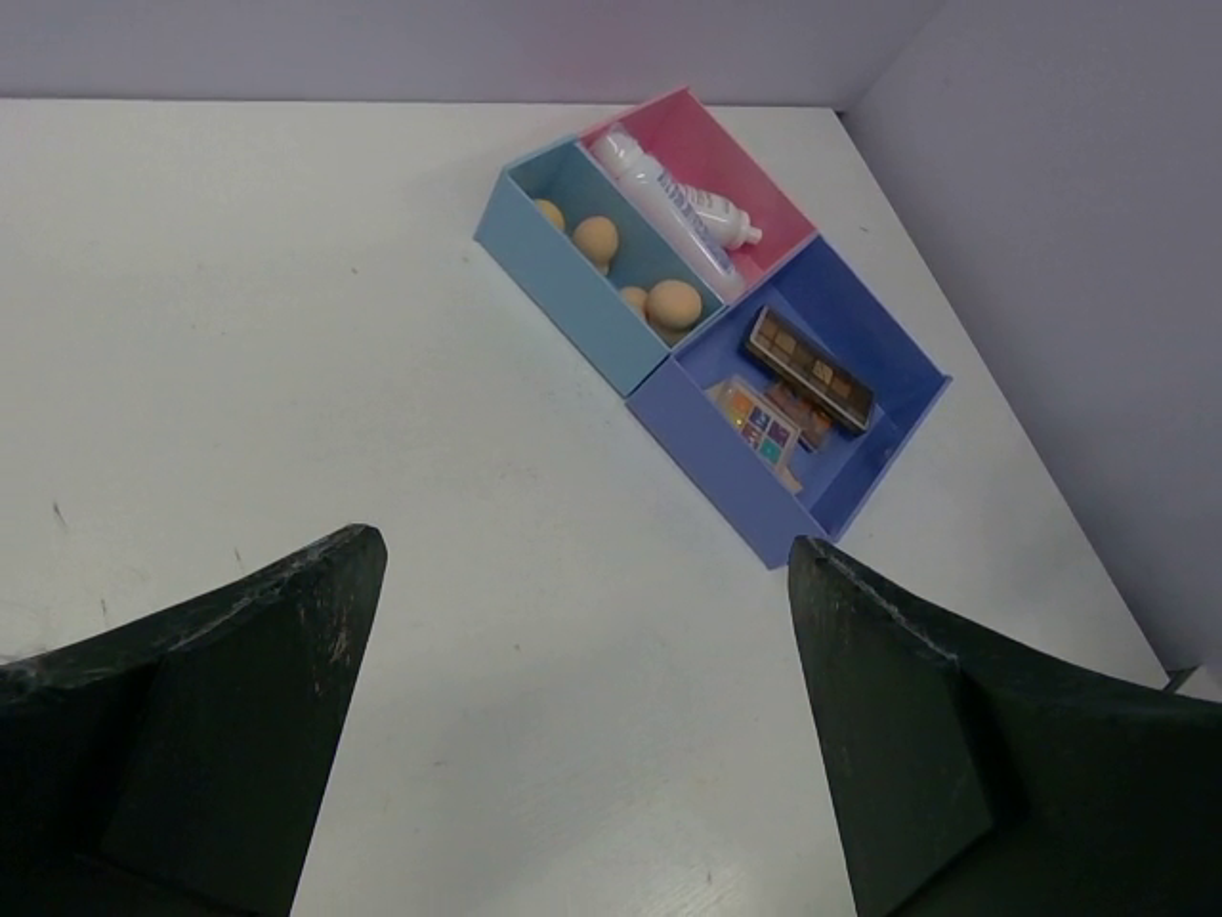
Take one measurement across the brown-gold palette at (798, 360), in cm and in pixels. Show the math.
Physical size ≈ 12.5 cm
Opposite edges: (754, 324), (867, 415)
Apparent size = √((867 - 754)² + (415 - 324)²) = 145 px
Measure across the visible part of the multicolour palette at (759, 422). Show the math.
Physical size ≈ 7.6 cm
Opposite edges: (721, 384), (790, 453)
Apparent size = √((790 - 721)² + (453 - 384)²) = 98 px
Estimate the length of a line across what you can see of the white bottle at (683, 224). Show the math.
Physical size ≈ 15.5 cm
Opposite edges: (603, 136), (742, 289)
Apparent size = √((742 - 603)² + (289 - 136)²) = 207 px
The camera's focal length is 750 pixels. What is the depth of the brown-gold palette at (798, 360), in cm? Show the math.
Depth = focal length × physical size / apparent size = 750 × 12.5 / 145 = 64.7 cm
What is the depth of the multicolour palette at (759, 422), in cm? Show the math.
Depth = focal length × physical size / apparent size = 750 × 7.6 / 98 = 58.2 cm
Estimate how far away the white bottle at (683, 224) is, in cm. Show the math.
Depth = focal length × physical size / apparent size = 750 × 15.5 / 207 = 56.2 cm
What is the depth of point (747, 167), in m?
0.629
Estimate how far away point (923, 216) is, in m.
0.842
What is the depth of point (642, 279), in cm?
57.1
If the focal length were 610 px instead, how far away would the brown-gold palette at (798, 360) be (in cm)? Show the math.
Depth = focal length × physical size / apparent size = 610 × 12.5 / 145 = 52.6 cm
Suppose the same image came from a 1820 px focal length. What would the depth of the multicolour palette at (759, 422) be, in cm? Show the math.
Depth = focal length × physical size / apparent size = 1820 × 7.6 / 98 = 141.1 cm
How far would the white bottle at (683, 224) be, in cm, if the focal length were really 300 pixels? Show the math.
Depth = focal length × physical size / apparent size = 300 × 15.5 / 207 = 22.5 cm
